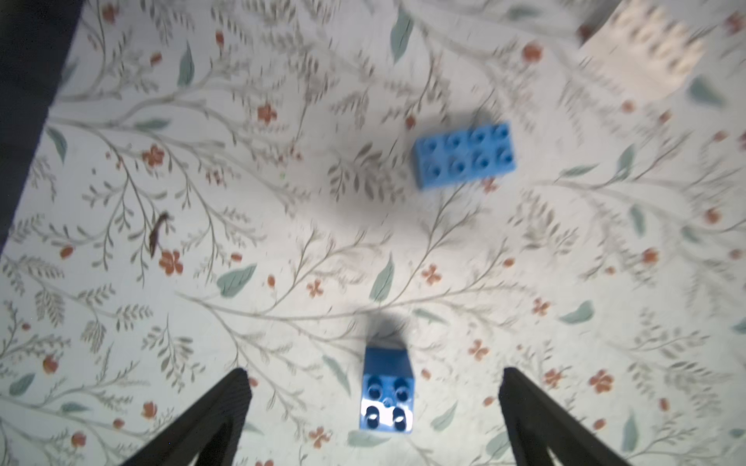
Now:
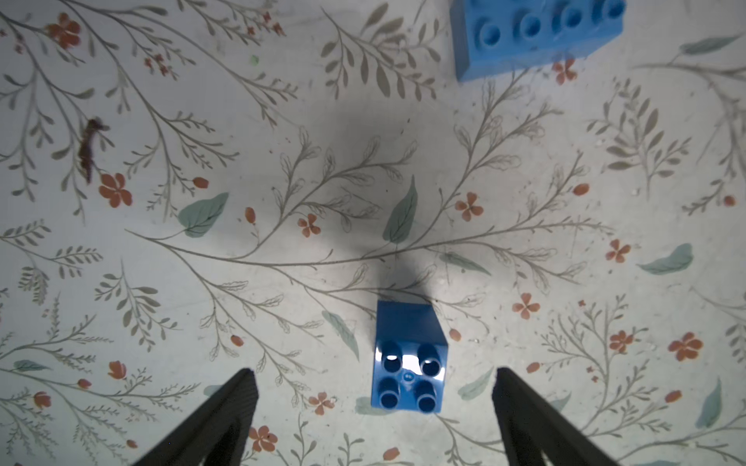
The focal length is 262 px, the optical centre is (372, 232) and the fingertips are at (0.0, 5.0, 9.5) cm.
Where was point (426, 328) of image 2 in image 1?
[401, 367]
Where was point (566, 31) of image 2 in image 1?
[481, 169]
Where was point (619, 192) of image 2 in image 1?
[535, 265]
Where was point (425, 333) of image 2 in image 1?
[400, 371]
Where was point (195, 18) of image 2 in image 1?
[243, 149]
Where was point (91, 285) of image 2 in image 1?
[140, 336]
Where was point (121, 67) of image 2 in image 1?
[188, 178]
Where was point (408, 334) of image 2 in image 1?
[387, 371]
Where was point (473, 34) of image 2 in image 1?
[424, 169]
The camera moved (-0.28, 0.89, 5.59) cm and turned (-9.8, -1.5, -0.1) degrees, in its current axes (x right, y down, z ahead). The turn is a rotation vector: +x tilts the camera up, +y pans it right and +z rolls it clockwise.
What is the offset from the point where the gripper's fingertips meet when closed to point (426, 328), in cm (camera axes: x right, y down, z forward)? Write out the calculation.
Match in image 1: (401, 367)
Lens distortion: small
Without the rotation = (401, 367) rotated by (9.8, 1.5, 0.1) degrees = (406, 315)
Disparity in x = 406 − 426 = -20 px
Pixels from centre = 406 − 372 = 34 px
Depth = (focal length × move right − pixels from centre × move ahead) / disparity = (262 × (-0.28) − 34 × 5.59) / (-20) = (-73.36 − 190.06) / (-20) = -263.42 / (-20) = 13.2 cm
Right of the camera ≈ 2.7 cm
Down from the camera ≈ 4.5 cm
Offset = (right, down, depth) − fingertips = (2.7, 4.5, 13.2) − (0.0, 5.0, 9.5) = (2.7, -0.5, 3.7) cm
Between the fingers? no
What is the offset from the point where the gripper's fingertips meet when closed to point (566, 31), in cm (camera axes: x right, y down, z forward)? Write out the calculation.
Match in image 1: (481, 169)
Lens distortion: small
Without the rotation = (481, 169) rotated by (9.8, 1.5, 0.1) degrees = (496, 118)
Disparity in y = 118 − 31 = 87 px
Pixels from centre = 118 − 232 = -114 px
Depth = (focal length × move down − pixels from centre × move ahead) / disparity = (262 × 0.89 − (-114) × 5.59) / 87 = (233.18 − (-637.26)) / 87 = 870.44 / 87 = 10.0 cm
Right of the camera ≈ 7.4 cm
Down from the camera ≈ -7.2 cm
Offset = (right, down, depth) − fingertips = (7.4, -7.2, 10.0) − (0.0, 5.0, 9.5) = (7.4, -12.2, 0.5) cm
Between the fingers? no
